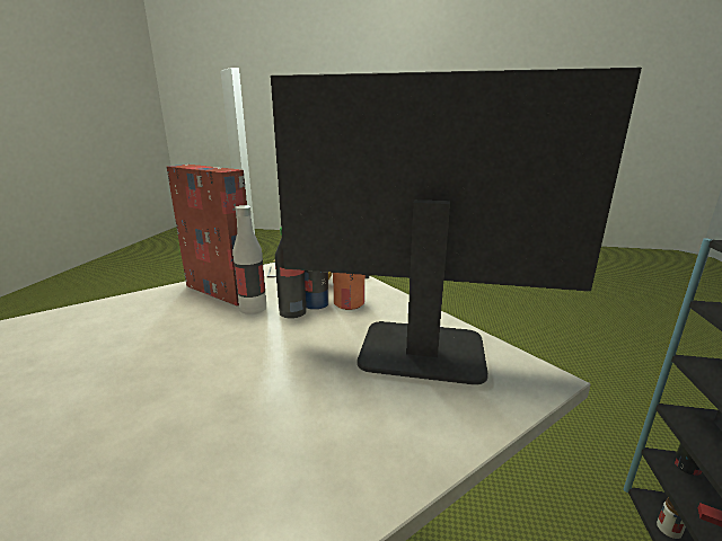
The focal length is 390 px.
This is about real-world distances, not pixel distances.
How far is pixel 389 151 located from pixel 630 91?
329mm

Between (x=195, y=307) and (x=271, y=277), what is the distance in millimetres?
224

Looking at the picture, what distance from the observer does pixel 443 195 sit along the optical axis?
618mm

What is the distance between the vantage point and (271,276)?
106.7cm

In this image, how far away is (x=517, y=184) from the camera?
591 mm

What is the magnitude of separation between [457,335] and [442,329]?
33 millimetres

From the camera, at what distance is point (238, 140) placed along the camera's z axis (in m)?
2.656

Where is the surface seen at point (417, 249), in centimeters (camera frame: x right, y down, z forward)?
(9.1, -3.3, 62.9)

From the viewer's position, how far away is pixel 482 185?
1.973ft

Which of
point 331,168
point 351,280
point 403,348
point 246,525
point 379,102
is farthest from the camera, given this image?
point 351,280

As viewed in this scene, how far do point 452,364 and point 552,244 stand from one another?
0.252 meters

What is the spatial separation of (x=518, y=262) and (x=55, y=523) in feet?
2.208

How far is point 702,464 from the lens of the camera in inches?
41.66

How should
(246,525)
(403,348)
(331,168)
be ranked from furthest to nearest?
1. (403,348)
2. (331,168)
3. (246,525)

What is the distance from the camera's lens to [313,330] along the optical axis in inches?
31.42

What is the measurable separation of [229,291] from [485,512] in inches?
45.32

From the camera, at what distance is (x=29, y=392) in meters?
0.615

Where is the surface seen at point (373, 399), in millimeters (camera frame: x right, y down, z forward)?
(20, 197, 601)

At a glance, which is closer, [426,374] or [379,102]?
[379,102]

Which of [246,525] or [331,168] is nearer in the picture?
[246,525]

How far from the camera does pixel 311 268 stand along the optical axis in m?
0.707

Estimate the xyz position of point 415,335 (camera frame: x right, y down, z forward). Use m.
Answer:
(0.095, 0.112, 0.683)

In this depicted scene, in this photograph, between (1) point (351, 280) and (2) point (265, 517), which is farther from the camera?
(1) point (351, 280)
